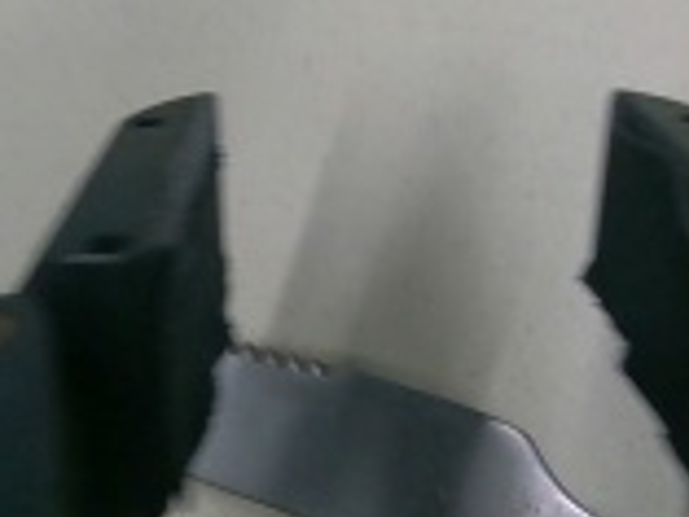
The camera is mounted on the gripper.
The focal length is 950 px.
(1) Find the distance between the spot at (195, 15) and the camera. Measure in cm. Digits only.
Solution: 13.3
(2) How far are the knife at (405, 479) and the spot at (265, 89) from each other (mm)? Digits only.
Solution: 57
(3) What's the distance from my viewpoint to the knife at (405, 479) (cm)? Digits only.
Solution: 13.0
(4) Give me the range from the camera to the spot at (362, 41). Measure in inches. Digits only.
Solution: 5.3
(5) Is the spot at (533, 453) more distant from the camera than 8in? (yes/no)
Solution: no
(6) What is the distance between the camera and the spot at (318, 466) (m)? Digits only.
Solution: 0.129
